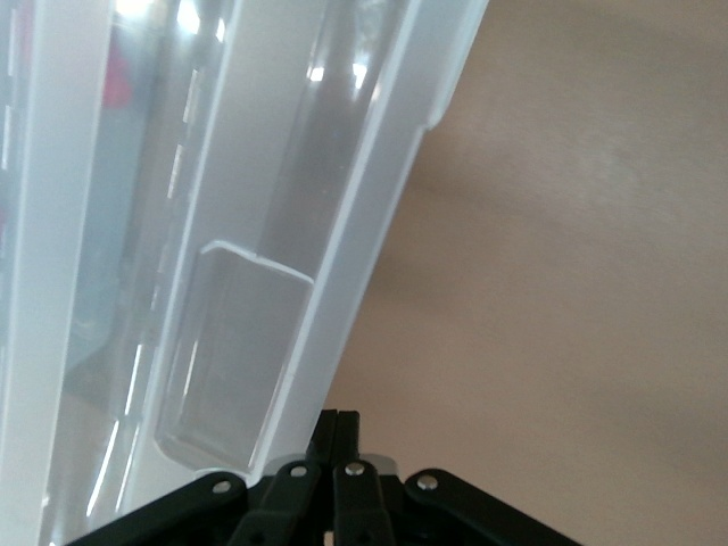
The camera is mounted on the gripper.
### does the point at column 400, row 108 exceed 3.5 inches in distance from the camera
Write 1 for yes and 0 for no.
1

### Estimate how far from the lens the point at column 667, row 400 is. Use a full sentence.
Seen from the camera, the point at column 667, row 400 lies at a depth of 29.1 centimeters.

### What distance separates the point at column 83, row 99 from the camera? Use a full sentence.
The range from the camera to the point at column 83, row 99 is 17.9 centimeters.

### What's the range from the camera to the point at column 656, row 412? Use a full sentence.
The range from the camera to the point at column 656, row 412 is 29.4 centimeters.

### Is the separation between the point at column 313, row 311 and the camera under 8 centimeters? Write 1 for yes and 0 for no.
0

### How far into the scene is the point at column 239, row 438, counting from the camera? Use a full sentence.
Looking through the camera, the point at column 239, row 438 is about 22.4 centimeters away.

